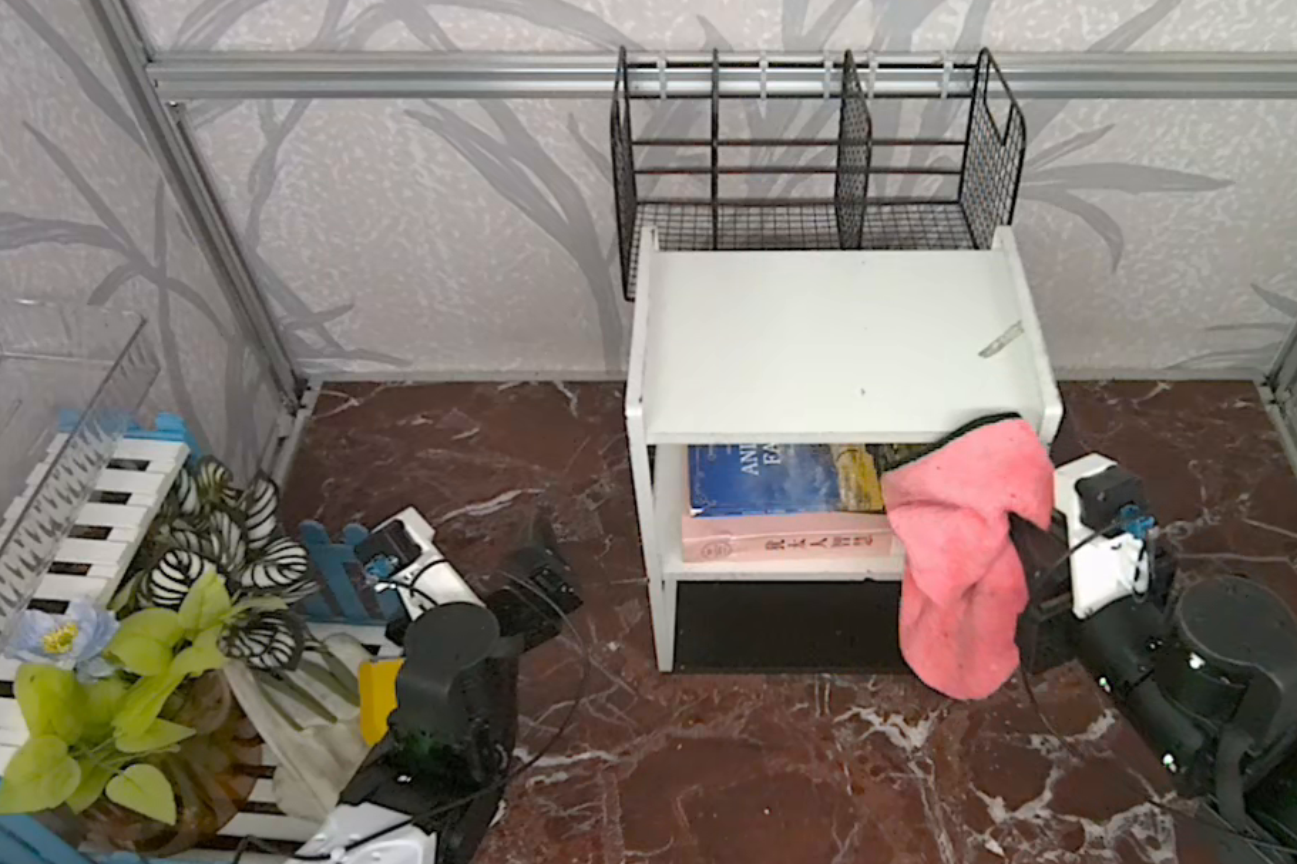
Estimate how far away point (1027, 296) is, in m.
0.78
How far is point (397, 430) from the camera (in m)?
1.20
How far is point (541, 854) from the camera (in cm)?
88.3
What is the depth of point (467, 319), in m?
1.21
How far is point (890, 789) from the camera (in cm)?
92.0
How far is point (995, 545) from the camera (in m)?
0.70
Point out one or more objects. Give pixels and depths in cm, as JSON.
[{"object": "black wire organizer basket", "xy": [927, 144], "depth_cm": 104.8}]
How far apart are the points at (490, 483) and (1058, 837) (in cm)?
66.9
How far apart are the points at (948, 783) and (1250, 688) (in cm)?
44.1
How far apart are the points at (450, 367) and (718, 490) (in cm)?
55.7
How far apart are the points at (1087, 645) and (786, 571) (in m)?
0.28
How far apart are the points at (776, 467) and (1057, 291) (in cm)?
50.7
